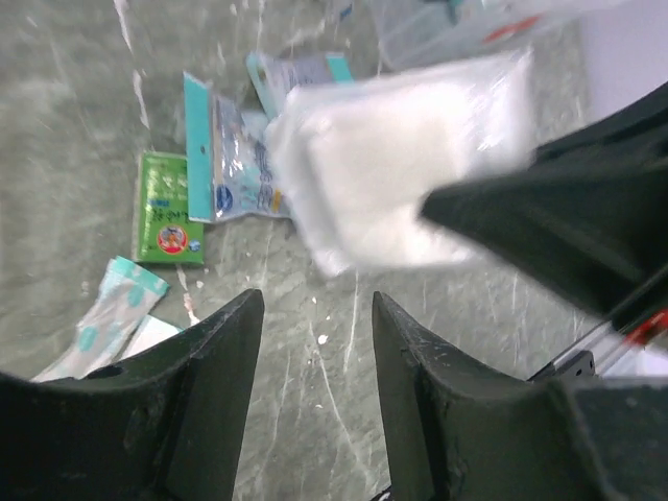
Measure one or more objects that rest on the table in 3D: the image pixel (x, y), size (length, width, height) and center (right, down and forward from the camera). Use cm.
clear blue plastic pouch: [230, 175]; [7.7, 6.6, 2.3]; [-5.8, -5.5, 24.6] cm

